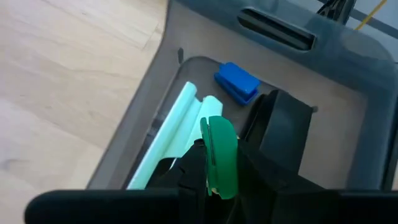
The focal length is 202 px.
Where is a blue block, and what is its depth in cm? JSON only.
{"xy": [237, 82], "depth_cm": 16.6}
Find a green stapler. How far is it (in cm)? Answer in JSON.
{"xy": [219, 155], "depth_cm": 9.3}
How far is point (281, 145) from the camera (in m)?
0.14
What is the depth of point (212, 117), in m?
0.10
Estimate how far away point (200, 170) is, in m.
0.07
